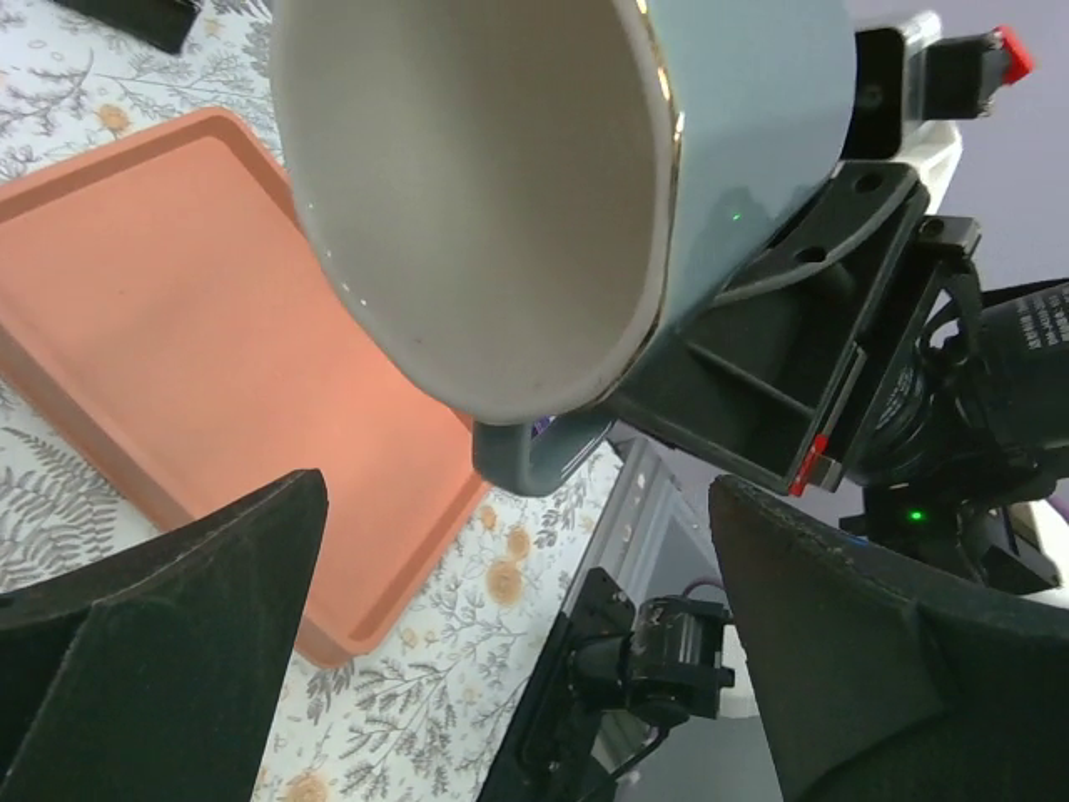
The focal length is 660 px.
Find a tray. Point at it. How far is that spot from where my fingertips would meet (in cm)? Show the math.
Where the fingertips would meet: pixel (515, 486), depth ≈ 14.9 cm
Tray: pixel (176, 329), depth ≈ 41.0 cm
Ahead = object depth - fingertip depth = 41.0 - 14.9 = 26.1 cm
Right of the fingertips ≈ -21.6 cm
Down from the fingertips ≈ -6.7 cm
Total distance = √(ahead² + right² + down²) = √(26.1² + (-21.6)² + (-6.7)²) = 34.5 cm
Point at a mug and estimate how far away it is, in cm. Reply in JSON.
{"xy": [513, 171], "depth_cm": 13.3}
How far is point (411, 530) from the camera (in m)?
0.49
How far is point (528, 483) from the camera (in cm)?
14.4
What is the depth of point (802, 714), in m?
0.10
